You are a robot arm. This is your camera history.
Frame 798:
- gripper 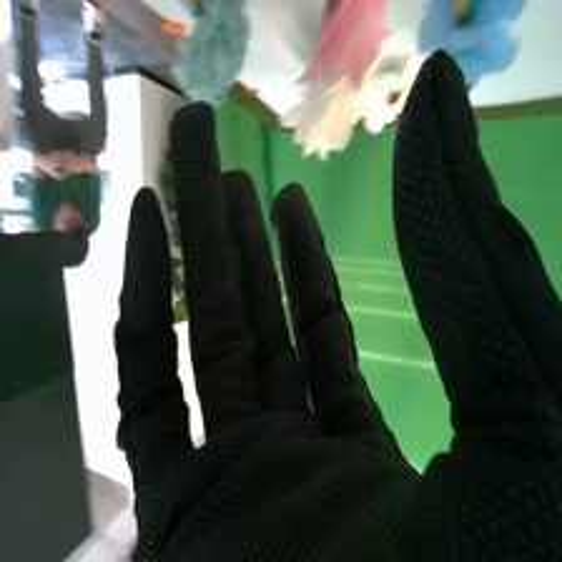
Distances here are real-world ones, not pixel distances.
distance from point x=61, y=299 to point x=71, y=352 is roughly 0.06 m
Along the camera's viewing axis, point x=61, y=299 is 0.48 m out.
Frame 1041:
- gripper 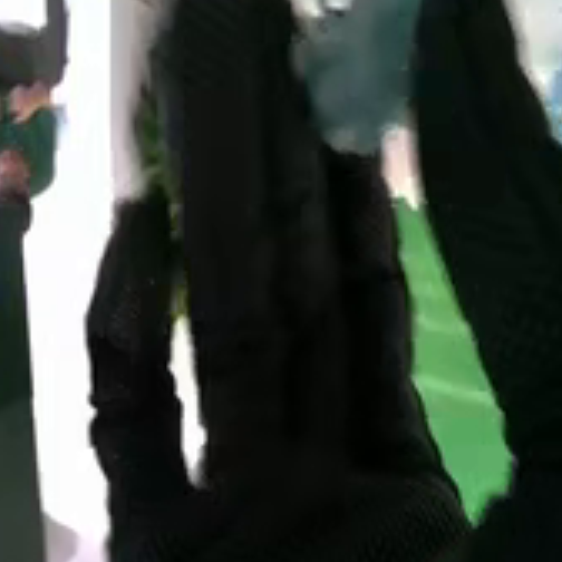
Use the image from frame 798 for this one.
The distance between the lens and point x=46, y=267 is 0.46 m.
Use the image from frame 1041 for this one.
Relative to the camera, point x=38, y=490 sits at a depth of 0.53 m.
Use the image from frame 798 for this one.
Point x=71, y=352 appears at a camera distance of 0.50 m.
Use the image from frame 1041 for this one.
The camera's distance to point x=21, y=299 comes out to 0.50 m.
